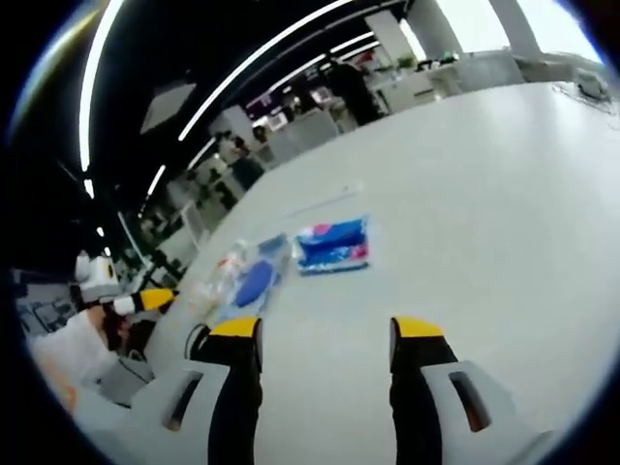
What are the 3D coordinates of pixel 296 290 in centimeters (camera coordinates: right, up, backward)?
(-3.9, -10.1, -31.6)

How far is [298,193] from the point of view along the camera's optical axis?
631mm

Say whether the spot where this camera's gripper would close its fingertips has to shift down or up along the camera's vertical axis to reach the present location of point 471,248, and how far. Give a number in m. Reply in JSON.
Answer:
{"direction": "up", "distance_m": 0.029}

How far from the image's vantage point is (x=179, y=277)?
2.590ft

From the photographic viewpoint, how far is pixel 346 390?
0.524 feet

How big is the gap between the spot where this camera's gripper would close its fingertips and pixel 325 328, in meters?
0.130

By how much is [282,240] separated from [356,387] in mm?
307

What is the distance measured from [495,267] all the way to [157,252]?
109.0 cm

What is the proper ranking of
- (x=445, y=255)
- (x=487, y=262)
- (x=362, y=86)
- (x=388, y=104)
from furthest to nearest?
(x=388, y=104) > (x=362, y=86) > (x=445, y=255) > (x=487, y=262)

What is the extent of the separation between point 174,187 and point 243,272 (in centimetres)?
499.3

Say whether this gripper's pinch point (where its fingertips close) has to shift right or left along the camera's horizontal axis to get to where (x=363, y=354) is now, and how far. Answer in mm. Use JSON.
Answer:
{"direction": "right", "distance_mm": 34}

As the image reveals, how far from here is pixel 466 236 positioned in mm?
217

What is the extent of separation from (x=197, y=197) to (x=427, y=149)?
5101 millimetres

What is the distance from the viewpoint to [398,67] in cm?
242.5

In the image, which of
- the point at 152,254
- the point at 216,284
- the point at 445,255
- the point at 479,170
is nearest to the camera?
the point at 445,255

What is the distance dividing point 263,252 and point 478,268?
40.4cm

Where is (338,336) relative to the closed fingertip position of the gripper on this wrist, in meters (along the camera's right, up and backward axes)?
(0.009, -0.074, -0.090)

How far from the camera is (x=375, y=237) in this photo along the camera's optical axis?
31.2 centimetres

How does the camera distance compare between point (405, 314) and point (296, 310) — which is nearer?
point (405, 314)

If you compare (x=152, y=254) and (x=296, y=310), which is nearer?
(x=296, y=310)

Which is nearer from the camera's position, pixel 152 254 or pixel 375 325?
pixel 375 325

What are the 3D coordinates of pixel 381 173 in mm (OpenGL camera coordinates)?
(139, 123, -451)

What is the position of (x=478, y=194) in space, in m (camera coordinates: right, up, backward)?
(0.245, 0.051, -0.249)

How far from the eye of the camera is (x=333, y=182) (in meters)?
0.549

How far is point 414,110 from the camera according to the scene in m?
0.708

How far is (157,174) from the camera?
141.53 inches

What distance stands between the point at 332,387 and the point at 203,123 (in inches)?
199.21
